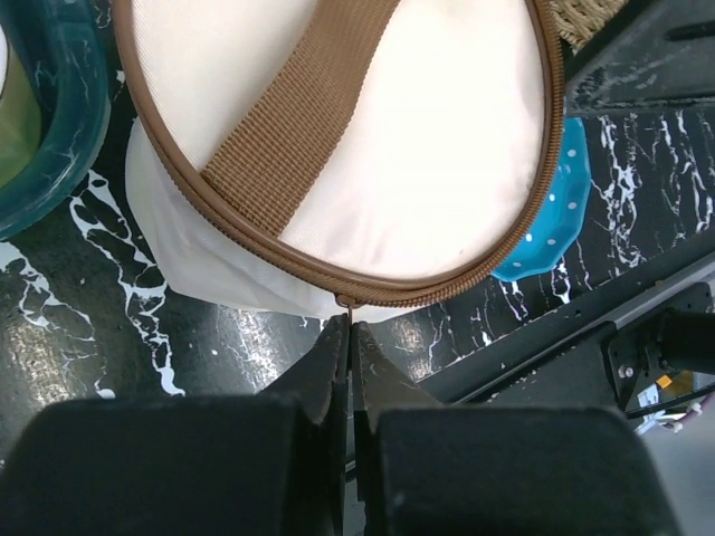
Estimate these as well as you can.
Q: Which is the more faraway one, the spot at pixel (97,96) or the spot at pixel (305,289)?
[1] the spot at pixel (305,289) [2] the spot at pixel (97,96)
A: 2
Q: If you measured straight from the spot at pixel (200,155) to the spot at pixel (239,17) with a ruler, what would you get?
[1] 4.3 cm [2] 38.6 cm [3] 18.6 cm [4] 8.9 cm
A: 1
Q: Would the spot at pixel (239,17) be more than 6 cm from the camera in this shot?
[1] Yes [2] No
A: 1
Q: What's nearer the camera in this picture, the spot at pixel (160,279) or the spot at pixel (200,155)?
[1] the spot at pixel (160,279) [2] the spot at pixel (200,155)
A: 2
